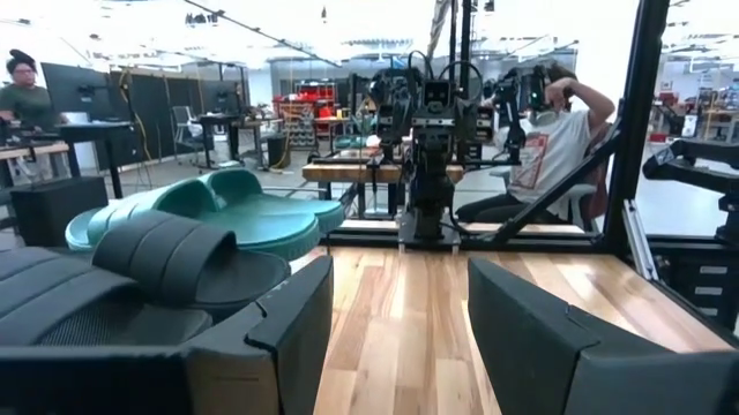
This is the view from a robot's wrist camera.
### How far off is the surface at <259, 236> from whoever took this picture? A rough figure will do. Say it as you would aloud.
thirty-five centimetres

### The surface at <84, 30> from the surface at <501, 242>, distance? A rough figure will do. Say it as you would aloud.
five hundred fourteen centimetres

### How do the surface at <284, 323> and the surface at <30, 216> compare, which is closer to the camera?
the surface at <284, 323>

